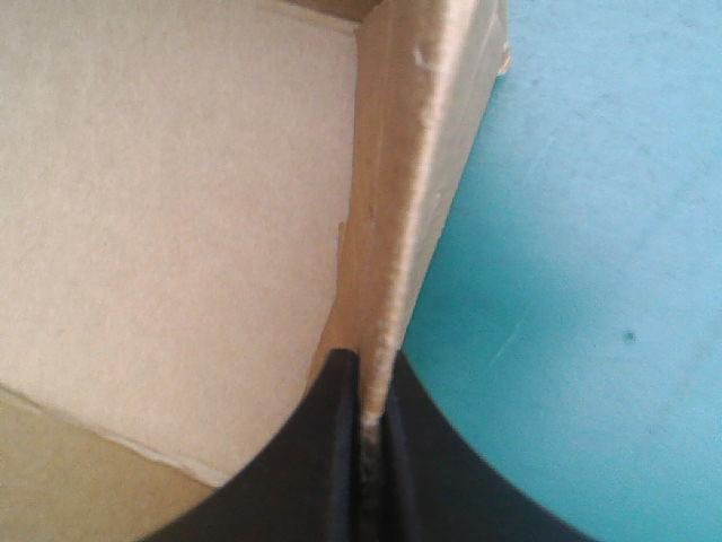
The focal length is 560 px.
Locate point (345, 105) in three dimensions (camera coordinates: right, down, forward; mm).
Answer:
(-4, -44, 177)

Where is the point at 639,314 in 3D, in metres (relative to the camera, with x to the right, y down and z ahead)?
(0.086, 0.022, 0.174)

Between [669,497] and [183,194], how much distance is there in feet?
0.62

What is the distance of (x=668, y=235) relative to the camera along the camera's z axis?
6.66 inches

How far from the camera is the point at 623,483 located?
181mm

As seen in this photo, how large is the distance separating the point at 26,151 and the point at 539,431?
0.678ft

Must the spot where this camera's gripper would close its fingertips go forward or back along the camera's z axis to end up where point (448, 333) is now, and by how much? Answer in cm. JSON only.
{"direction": "forward", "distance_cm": 6.5}

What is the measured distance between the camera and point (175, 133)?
7.57 inches

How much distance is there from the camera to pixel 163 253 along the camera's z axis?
0.663 ft

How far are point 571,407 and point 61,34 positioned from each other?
0.21 metres

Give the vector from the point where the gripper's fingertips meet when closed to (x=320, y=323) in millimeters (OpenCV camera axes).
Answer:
(-15, -5, 70)

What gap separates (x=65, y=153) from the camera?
20.3cm

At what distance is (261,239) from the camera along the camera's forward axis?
19.2cm

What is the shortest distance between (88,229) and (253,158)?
0.07 metres

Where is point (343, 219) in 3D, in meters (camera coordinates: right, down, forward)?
(-0.005, -0.008, 0.183)

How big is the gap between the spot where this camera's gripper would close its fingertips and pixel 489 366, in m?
0.08

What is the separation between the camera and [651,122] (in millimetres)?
167

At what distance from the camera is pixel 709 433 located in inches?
6.82

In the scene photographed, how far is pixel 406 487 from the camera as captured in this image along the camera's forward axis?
0.07 meters

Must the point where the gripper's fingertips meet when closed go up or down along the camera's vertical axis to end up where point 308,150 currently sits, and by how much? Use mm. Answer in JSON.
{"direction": "up", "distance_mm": 63}

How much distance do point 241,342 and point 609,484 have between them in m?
0.13

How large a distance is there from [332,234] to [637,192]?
95 millimetres
